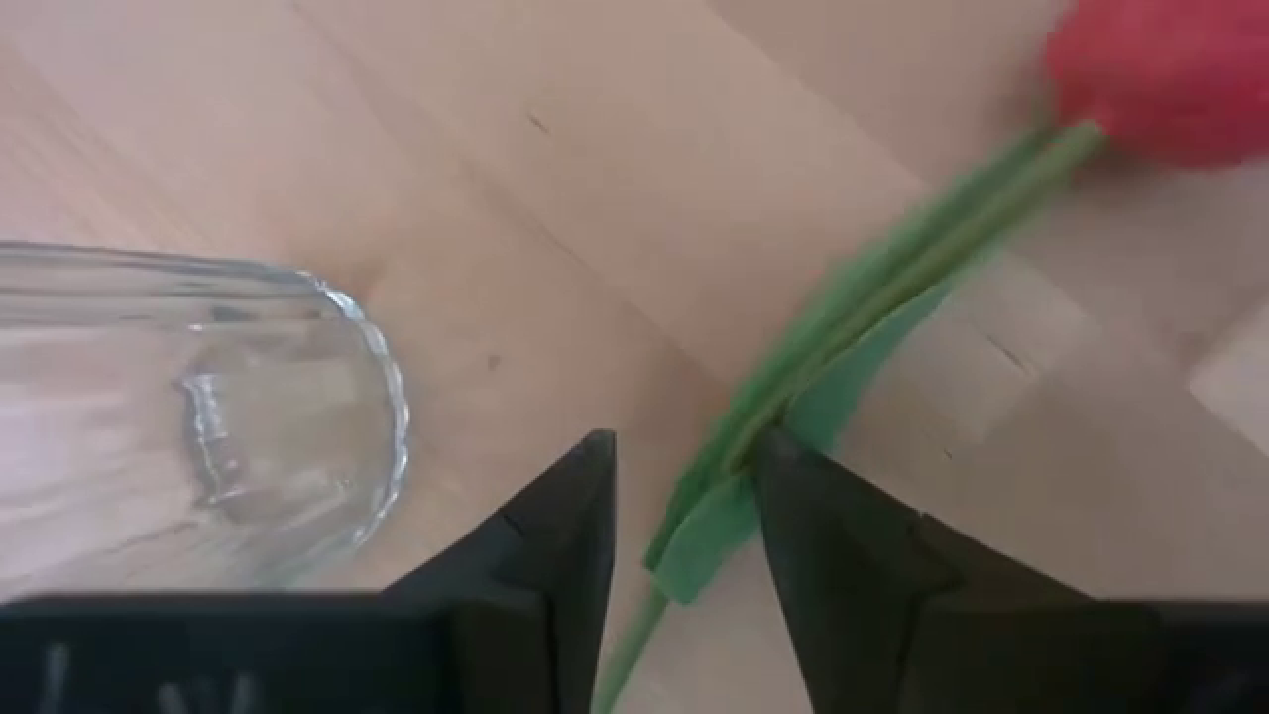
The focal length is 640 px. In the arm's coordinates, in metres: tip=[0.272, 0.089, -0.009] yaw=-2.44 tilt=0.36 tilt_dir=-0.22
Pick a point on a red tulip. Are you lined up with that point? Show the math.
Red tulip: at (1156, 62)
Where the gripper would land: (695, 460)
Error right in the image: about 0.062 m
Error up in the image: about 0.059 m
Image right, in the arm's axes = (cos(yaw), sin(yaw)) = (cos(-2.44), sin(-2.44)) = (-0.764, -0.645)
Image up, in the arm's axes = (-sin(yaw), cos(yaw)) = (0.645, -0.764)
Move = error right * image right + error up * image up = 0.062 * (-0.764, -0.645) + 0.059 * (0.645, -0.764) = (-0.009, -0.085) m
New position = tip + move = (0.272, 0.089) + (-0.009, -0.085) = (0.263, 0.004) m
Length of the move = sqrt((-0.009)^2 + (-0.085)^2) = 0.085 m
Lined up (within 0.02 m)? 0.085 >= 0.02, so no
